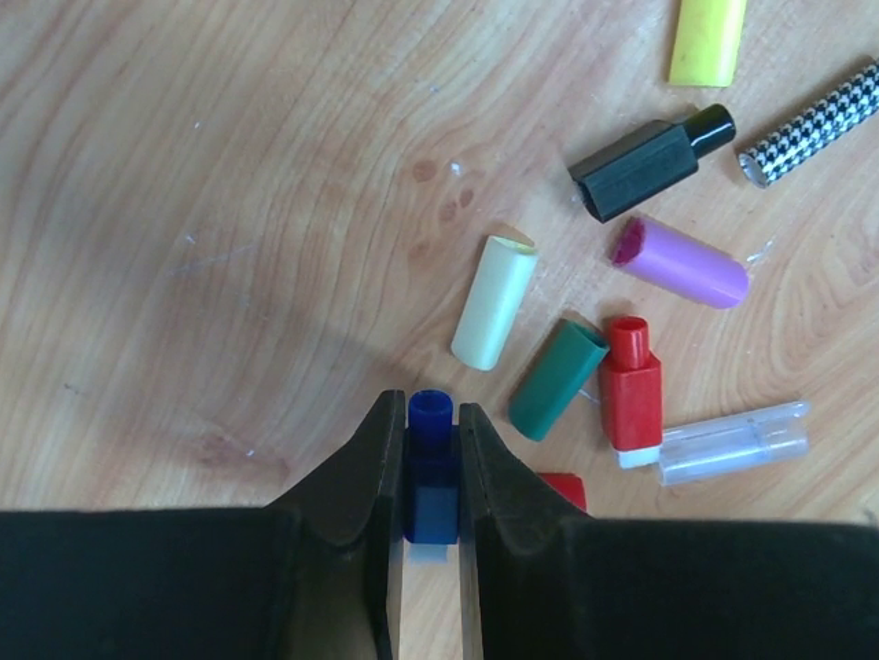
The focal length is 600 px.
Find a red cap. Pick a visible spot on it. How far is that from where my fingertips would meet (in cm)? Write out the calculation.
Where the fingertips would meet: pixel (431, 410), depth ≈ 14.9 cm
Red cap: pixel (632, 370), depth ≈ 14.4 cm
Forward = object depth - fingertip depth = 14.4 - 14.9 = -0.5 cm
Right of the fingertips ≈ 4.9 cm
Down from the fingertips ≈ -1.0 cm
Distance = sqrt(forward^2 + right^2 + down^2) = sqrt((-0.5)^2 + 4.9^2 + (-1.0)^2) = 5.0 cm
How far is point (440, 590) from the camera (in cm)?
18.5
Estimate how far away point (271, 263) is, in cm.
14.0
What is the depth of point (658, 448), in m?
0.155
